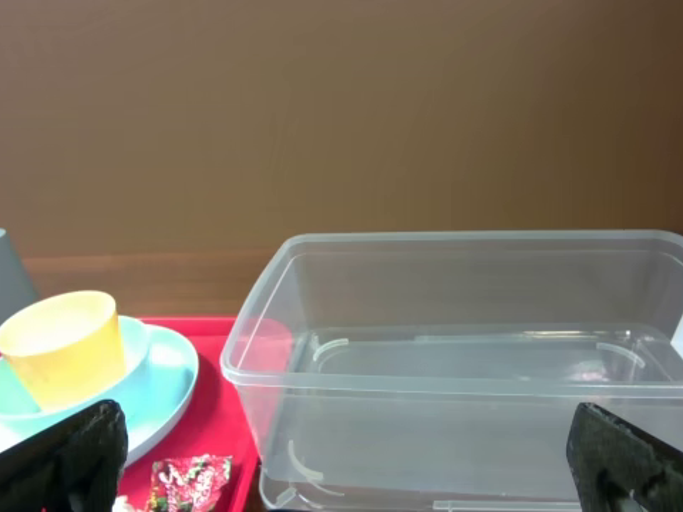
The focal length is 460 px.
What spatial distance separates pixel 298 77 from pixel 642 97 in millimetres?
396

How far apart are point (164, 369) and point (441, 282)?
23.9 cm

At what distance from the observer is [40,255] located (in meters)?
0.672

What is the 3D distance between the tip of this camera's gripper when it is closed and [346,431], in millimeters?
176

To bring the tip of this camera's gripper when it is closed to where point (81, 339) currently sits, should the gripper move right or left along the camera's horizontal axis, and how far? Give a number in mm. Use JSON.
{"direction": "left", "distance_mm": 167}

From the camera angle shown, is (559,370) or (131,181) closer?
(559,370)

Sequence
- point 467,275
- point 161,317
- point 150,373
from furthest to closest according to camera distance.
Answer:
point 161,317 > point 467,275 > point 150,373

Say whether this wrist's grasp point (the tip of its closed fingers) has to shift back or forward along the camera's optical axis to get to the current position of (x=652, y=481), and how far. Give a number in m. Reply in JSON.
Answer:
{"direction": "back", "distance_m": 0.026}

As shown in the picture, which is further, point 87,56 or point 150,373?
point 87,56

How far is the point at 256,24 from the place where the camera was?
511mm

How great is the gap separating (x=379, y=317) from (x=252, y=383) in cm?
19.4

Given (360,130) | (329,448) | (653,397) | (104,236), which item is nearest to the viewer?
(653,397)

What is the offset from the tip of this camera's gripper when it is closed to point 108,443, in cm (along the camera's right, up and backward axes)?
(-4.6, -0.1, 0.6)

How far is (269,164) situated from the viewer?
0.589m

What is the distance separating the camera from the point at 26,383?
1.011 feet

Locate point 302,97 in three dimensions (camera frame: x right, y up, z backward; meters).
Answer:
(-0.046, 0.188, -0.546)

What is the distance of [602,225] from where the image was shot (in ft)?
1.947

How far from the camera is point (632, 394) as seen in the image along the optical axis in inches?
8.71

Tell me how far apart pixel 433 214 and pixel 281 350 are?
1.078 feet

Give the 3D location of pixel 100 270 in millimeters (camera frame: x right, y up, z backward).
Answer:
(-316, -20, -607)

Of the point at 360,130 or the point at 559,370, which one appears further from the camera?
the point at 360,130

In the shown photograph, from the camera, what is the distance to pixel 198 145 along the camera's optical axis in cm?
58.4

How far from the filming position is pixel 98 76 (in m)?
0.549

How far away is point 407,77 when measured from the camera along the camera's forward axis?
0.527 meters

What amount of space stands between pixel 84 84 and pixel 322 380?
513mm

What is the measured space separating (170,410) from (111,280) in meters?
0.306

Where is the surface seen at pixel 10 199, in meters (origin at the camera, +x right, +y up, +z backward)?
(-0.455, 0.077, -0.636)
